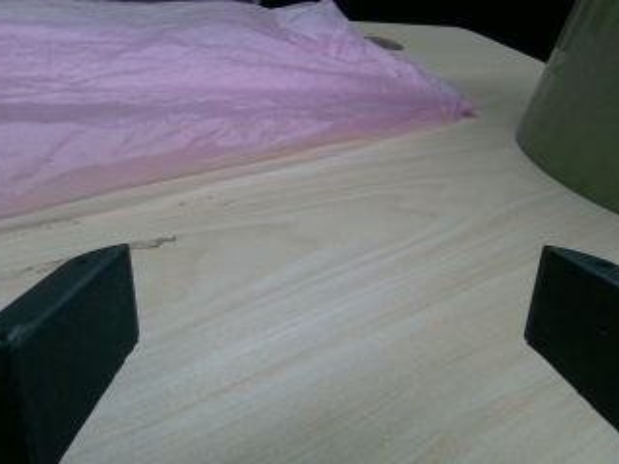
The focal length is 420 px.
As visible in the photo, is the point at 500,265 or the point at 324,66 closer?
the point at 500,265

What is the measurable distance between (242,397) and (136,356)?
37mm

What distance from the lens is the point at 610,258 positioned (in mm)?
243

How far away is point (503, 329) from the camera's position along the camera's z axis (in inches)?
7.09

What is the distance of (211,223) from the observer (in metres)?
0.192

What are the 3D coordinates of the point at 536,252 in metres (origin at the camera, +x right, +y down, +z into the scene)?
(0.123, 0.011, 0.231)

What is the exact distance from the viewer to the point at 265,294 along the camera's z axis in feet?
0.545

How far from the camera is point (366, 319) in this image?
0.550 ft

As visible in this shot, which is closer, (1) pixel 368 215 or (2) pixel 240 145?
(1) pixel 368 215

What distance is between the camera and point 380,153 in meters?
0.282

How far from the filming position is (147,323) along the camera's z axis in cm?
14.5

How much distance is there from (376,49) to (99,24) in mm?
264

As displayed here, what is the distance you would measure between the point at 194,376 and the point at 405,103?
11.12 inches

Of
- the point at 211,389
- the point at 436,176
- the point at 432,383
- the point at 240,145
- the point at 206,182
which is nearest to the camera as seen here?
the point at 211,389

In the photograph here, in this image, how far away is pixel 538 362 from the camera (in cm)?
17.0

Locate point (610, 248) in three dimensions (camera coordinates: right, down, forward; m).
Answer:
(0.176, 0.010, 0.252)

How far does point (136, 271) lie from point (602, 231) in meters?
0.270

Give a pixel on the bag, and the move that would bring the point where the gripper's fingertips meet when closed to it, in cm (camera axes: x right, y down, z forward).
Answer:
(126, 107), offset (-11.9, -8.3, 14.0)
